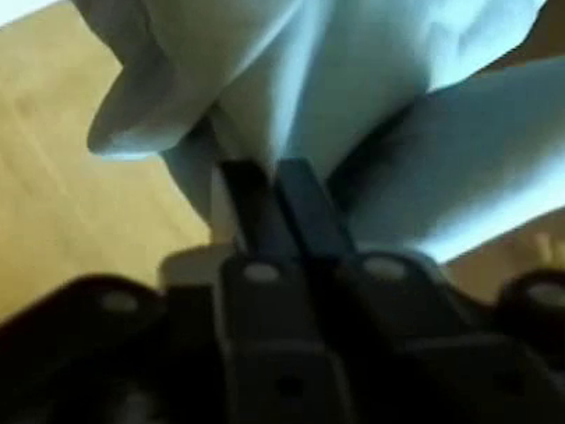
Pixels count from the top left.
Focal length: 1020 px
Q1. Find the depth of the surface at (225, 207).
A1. 15.5 cm

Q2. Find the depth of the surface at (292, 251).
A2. 14.1 cm

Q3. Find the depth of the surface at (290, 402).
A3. 9.9 cm

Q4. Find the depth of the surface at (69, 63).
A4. 57.5 cm

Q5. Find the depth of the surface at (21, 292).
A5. 70.6 cm

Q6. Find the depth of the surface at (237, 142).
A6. 16.5 cm

